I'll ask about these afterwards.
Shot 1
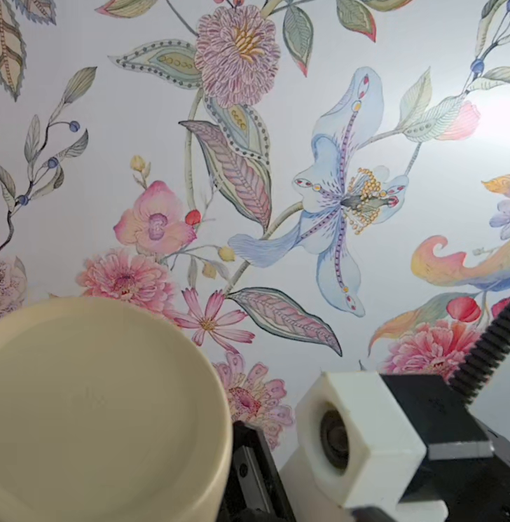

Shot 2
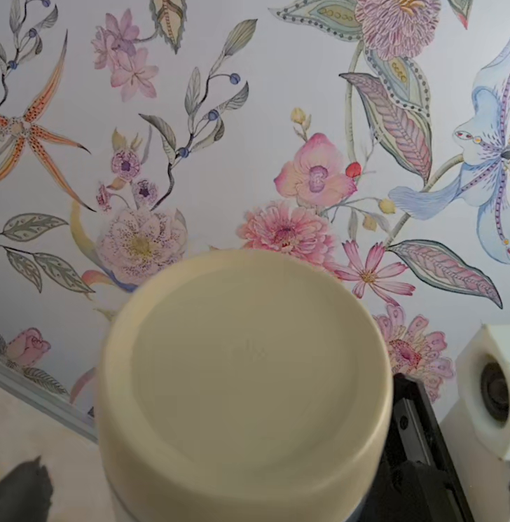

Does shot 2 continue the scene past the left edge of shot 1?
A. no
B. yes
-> B. yes
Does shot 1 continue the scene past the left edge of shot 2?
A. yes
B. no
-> B. no
